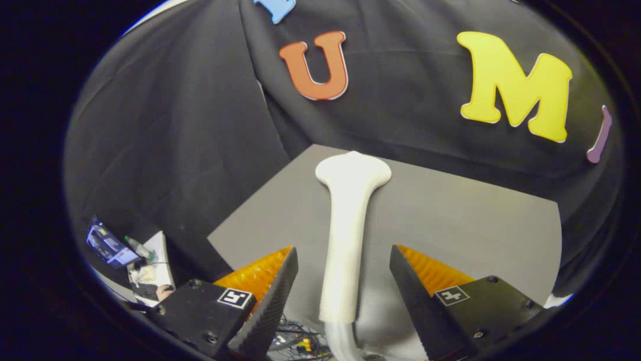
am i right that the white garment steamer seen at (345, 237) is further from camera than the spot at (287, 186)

No.

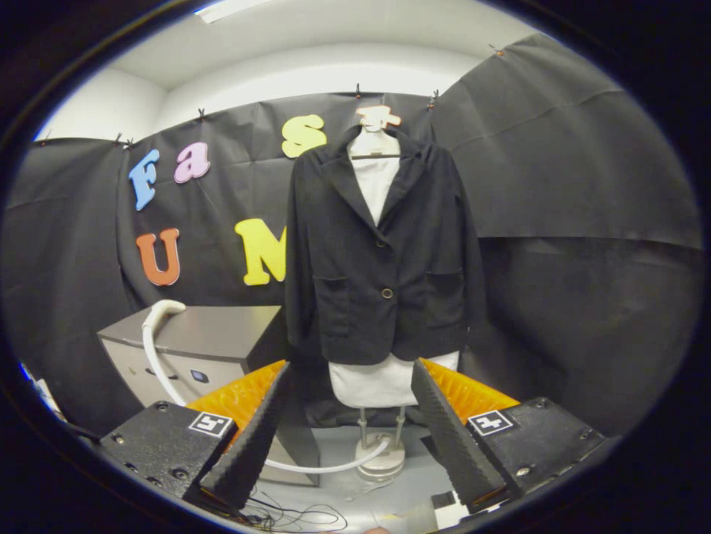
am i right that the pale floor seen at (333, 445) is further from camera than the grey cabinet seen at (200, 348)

Yes.

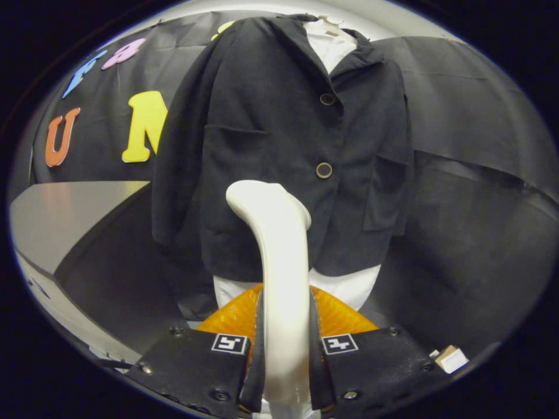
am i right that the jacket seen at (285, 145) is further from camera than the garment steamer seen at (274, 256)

Yes.

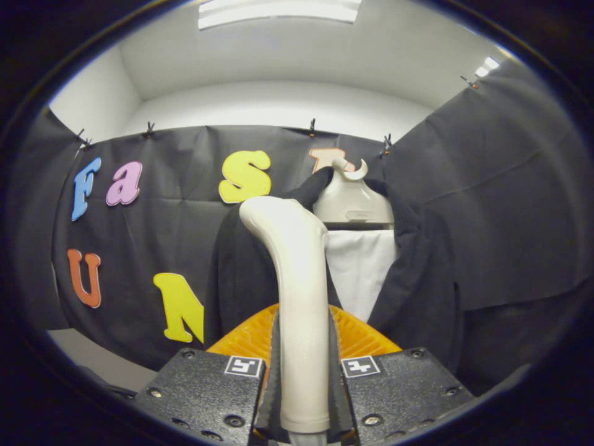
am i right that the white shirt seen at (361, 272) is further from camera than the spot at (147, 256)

No.

